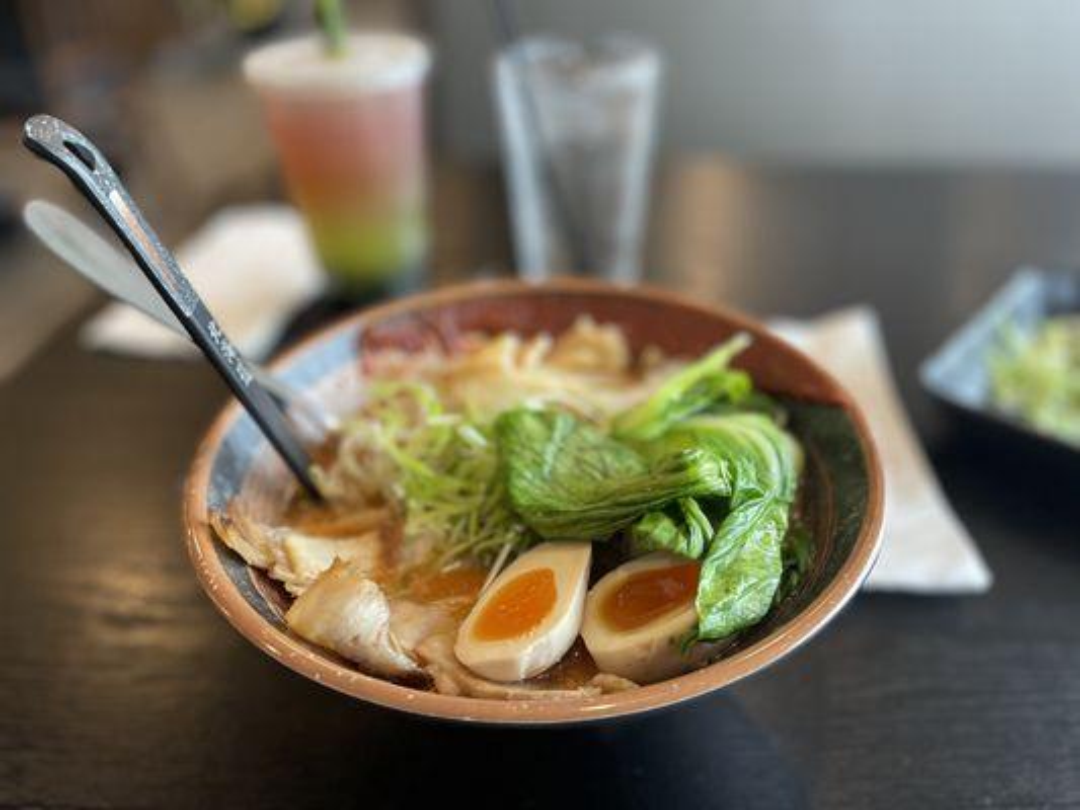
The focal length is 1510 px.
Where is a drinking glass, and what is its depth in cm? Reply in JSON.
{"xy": [353, 150], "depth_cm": 74.5}
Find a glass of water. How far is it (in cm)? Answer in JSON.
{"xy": [578, 152], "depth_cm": 76.9}
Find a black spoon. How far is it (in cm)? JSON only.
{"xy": [165, 278], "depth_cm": 48.5}
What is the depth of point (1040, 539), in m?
0.603
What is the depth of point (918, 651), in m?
0.559
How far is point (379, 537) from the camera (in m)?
0.545
